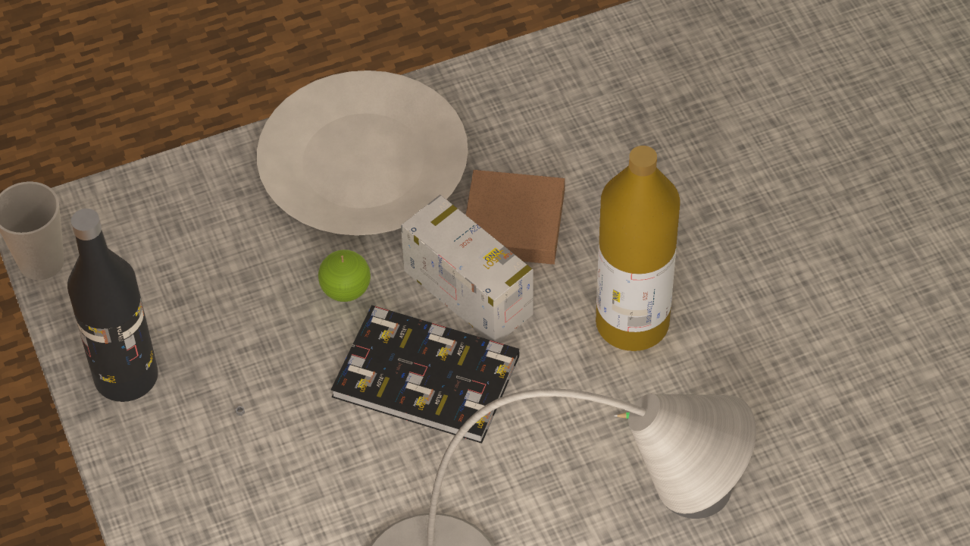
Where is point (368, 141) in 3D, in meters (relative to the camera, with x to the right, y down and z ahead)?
(-0.147, -0.166, 2.853)

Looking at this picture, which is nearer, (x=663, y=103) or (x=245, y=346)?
(x=245, y=346)

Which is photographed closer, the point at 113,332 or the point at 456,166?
the point at 113,332

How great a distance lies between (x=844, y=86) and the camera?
2.898m

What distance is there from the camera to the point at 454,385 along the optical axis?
262.1 cm

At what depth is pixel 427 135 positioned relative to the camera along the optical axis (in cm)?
285.2

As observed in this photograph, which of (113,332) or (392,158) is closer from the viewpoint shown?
(113,332)

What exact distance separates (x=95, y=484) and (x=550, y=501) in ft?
1.700

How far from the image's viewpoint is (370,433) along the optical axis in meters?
2.604

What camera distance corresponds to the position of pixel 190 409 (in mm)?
2627

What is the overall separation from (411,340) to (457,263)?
10.9 centimetres

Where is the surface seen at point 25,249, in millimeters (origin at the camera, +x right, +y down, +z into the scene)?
(-544, -27, 2676)

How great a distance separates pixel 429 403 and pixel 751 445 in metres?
0.550

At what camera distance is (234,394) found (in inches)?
103.85

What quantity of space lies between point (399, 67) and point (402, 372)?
123.7cm

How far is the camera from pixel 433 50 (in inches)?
149.61

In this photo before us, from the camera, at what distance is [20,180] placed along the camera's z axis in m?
3.650
